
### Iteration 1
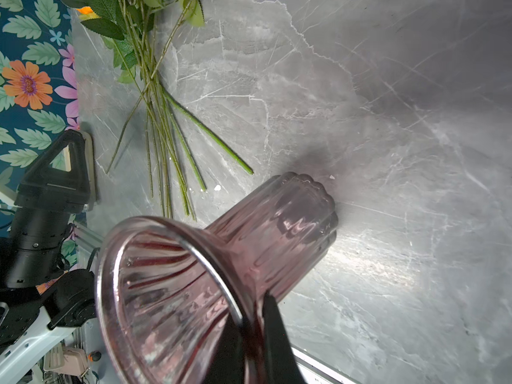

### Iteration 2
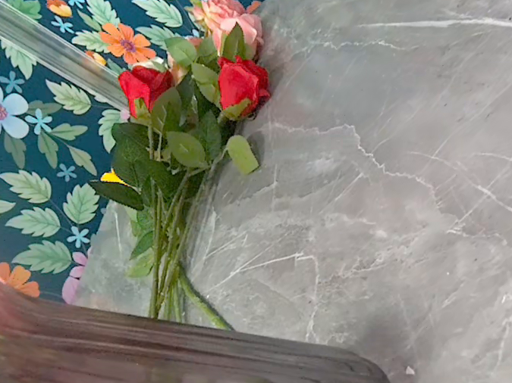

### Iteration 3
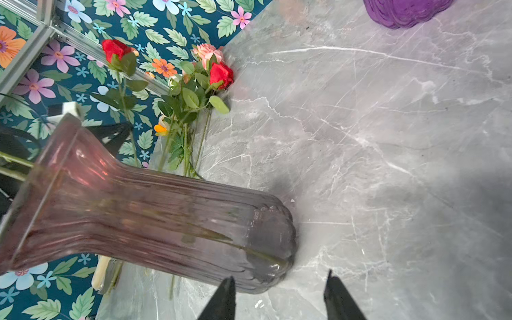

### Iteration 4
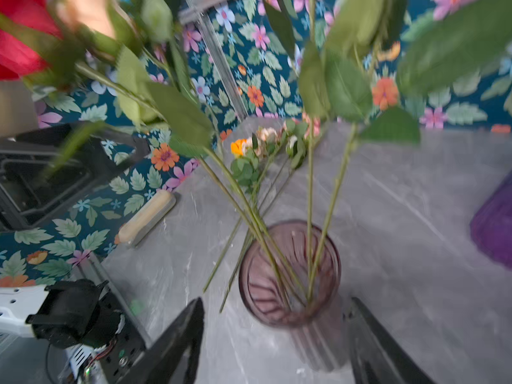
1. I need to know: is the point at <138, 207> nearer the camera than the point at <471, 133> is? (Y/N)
N
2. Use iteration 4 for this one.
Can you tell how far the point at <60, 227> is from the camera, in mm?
Roughly 657mm.
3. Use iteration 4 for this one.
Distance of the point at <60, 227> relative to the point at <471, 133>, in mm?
Looks like 1101mm.
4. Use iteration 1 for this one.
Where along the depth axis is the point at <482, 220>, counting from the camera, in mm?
Somewhere near 201mm.
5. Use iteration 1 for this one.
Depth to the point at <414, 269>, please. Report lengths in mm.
Around 231mm.
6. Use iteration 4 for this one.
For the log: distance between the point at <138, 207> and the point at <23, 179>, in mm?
Looks like 658mm.
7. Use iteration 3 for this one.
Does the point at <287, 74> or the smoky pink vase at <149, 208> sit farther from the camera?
I'd go with the point at <287, 74>.
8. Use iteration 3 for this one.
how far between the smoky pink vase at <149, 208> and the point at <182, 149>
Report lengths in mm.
They're about 411mm apart.
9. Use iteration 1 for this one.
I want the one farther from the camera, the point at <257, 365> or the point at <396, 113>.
The point at <396, 113> is the farther one.
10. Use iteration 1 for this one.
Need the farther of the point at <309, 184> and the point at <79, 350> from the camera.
That's the point at <79, 350>.
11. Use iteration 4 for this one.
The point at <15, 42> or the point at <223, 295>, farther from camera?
The point at <223, 295>, by depth.
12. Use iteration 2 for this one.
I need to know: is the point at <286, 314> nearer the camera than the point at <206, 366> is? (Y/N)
N
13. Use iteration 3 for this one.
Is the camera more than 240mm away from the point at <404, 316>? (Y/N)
N
